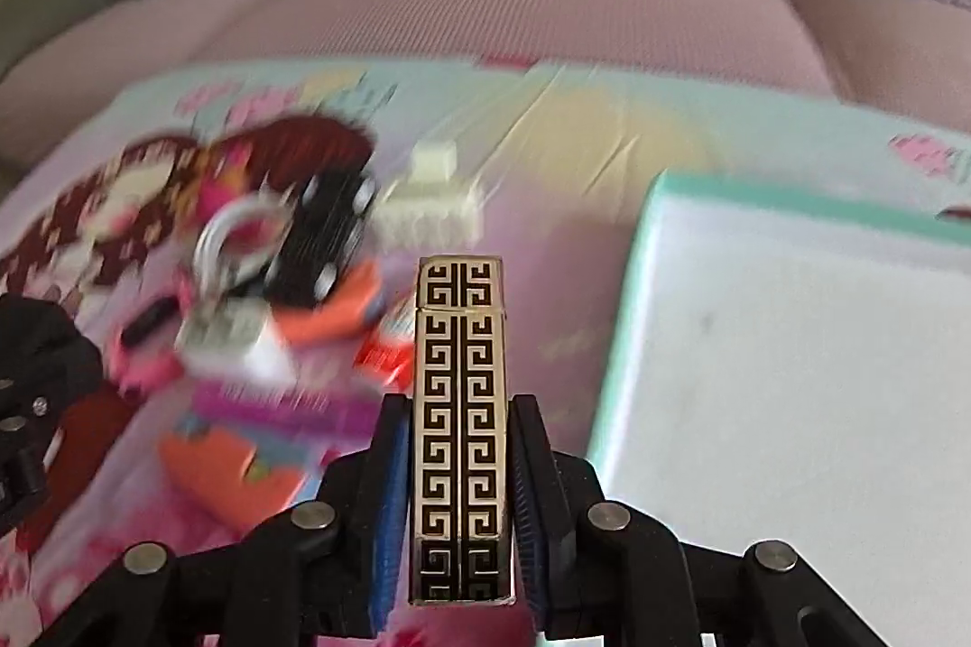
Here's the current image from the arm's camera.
Where would the black toy car land, top or bottom, once the image is given a quarter-turn clockwise?

top

Sweeping sideways from the photo's centre, which direction gets you to the edge without ever passing the black toy car, left or right?

right

With scissors working up from the picture's bottom, which of the gold patterned lighter or the black toy car do they reach first?

the gold patterned lighter

Is the claim 'the black toy car is nearer the camera than the gold patterned lighter' false?

yes

Suppose a person claims the black toy car is farther from the lens than the gold patterned lighter. Is that person right or wrong?

right

